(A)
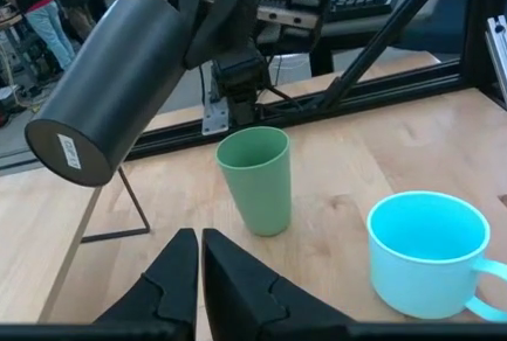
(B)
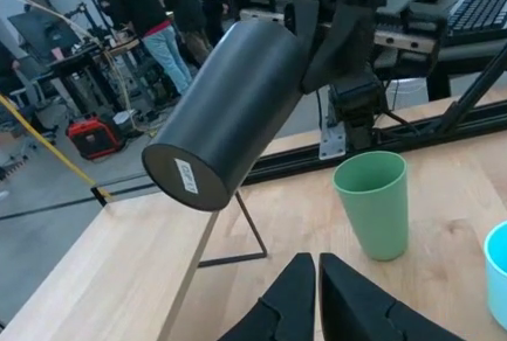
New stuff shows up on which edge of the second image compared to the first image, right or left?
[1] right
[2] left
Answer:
[2]
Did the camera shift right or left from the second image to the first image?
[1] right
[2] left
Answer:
[1]
